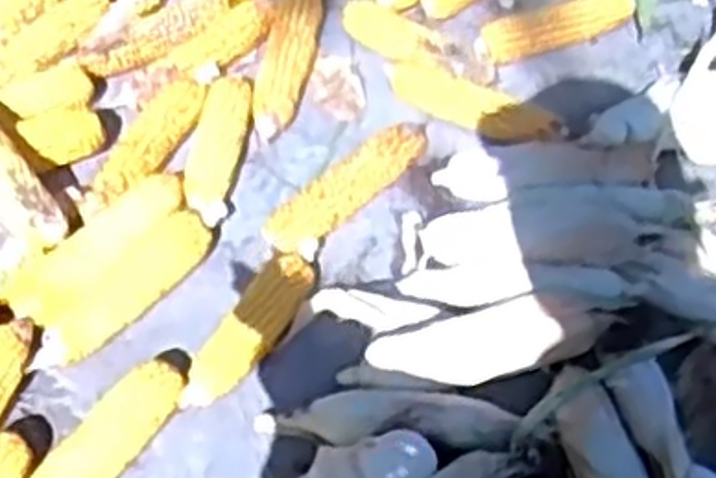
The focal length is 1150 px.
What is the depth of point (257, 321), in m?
1.031
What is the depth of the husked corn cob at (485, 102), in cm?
123.9
